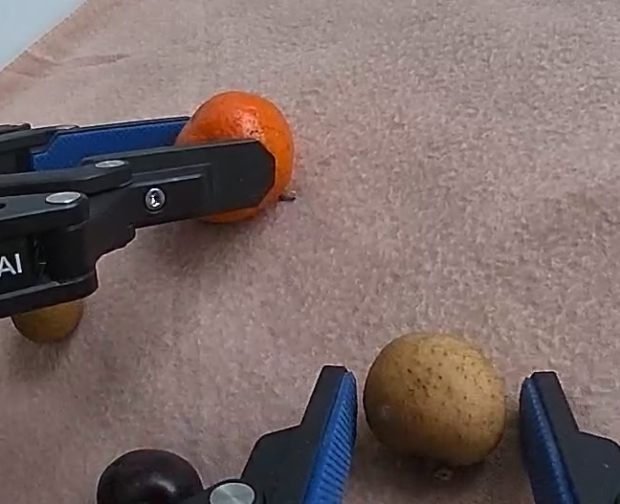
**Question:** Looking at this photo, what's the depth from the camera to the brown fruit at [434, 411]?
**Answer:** 10.7 cm, roughly.

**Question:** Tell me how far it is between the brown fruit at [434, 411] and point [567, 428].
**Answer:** Close to 2.6 cm.

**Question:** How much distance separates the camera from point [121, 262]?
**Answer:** I'd say 19.3 cm.

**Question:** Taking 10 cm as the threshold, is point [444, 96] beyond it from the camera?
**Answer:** yes

